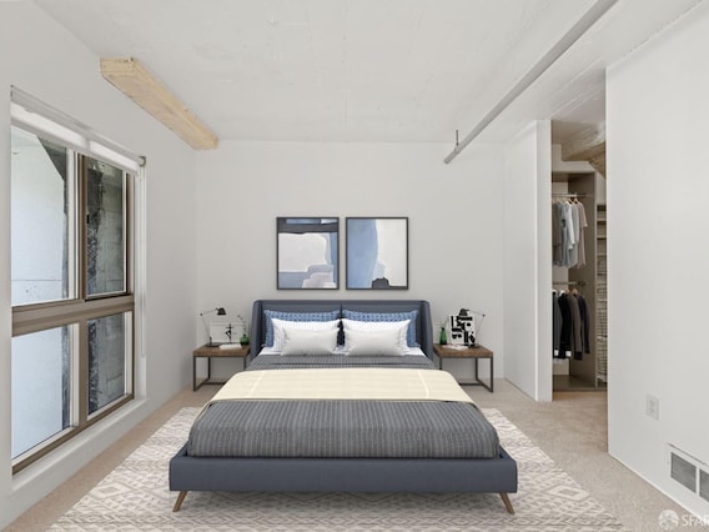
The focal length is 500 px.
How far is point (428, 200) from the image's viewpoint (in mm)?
5810

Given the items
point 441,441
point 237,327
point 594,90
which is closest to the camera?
point 441,441

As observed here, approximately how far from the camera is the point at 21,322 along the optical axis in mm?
2784

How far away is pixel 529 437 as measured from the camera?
12.9 feet

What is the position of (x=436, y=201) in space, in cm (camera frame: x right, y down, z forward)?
(94, -74, 581)

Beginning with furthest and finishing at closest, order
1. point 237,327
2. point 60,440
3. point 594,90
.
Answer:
point 237,327 → point 594,90 → point 60,440

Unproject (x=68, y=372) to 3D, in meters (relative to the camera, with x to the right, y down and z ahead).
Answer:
(-1.95, 0.73, 3.36)

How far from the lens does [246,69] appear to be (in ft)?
12.0

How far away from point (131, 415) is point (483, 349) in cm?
347

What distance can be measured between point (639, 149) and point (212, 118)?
3666 mm

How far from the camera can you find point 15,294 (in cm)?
281

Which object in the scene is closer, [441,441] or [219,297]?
[441,441]

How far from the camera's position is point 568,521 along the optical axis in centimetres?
263

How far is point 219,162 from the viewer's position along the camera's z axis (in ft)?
18.8

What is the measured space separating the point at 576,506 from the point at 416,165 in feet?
12.9

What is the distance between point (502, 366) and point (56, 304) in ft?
15.3

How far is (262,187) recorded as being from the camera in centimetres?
573

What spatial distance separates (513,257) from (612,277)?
79.1 inches

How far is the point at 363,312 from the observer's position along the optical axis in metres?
5.42

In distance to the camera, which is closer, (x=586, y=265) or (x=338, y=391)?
(x=338, y=391)

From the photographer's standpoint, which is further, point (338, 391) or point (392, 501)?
point (338, 391)

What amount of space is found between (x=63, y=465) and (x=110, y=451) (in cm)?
54

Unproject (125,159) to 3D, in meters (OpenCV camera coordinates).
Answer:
(-1.84, -0.85, 3.97)
